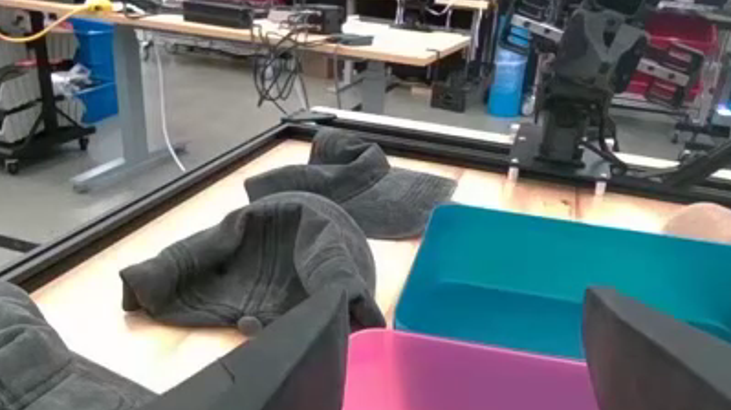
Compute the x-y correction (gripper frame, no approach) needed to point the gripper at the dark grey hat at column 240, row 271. Move the gripper 140mm left and 134mm down.
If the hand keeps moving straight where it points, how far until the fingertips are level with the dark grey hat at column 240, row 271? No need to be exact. 299mm or so.
